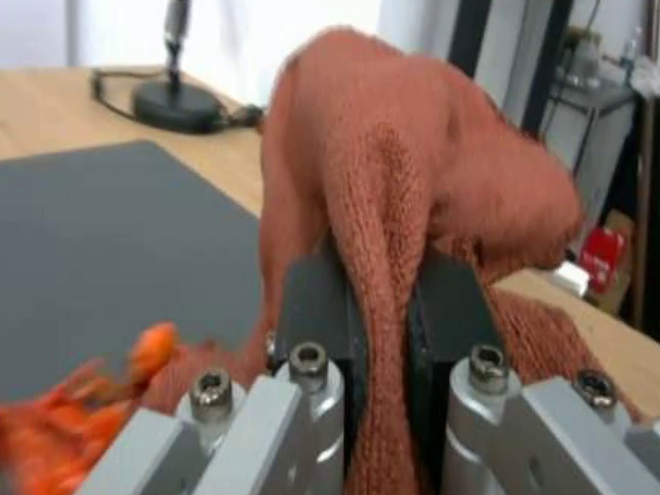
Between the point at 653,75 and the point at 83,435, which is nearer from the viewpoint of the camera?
the point at 83,435

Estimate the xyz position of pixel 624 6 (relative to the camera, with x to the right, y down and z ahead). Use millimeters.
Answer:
(1375, -845, 2290)

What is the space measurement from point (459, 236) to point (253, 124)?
0.773 meters

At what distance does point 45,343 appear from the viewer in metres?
0.382

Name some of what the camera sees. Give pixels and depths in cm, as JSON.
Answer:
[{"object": "rust-red cloth", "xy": [388, 169], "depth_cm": 11.1}]

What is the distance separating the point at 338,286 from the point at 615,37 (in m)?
2.718

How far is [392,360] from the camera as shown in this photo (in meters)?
0.100

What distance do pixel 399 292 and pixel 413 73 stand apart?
0.165 feet

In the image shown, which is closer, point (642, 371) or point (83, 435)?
point (83, 435)

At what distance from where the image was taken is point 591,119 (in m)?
1.700

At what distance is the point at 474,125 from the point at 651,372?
20.82 inches

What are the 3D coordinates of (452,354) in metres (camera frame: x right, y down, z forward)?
(0.022, 0.014, 0.089)

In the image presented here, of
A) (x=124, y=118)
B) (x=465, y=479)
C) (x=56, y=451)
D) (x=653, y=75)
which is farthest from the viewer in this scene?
(x=653, y=75)

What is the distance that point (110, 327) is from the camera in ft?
1.349

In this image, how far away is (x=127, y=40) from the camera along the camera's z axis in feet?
3.849

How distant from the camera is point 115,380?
369 millimetres

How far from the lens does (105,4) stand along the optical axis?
1201 millimetres

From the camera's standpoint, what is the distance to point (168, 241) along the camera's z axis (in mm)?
533
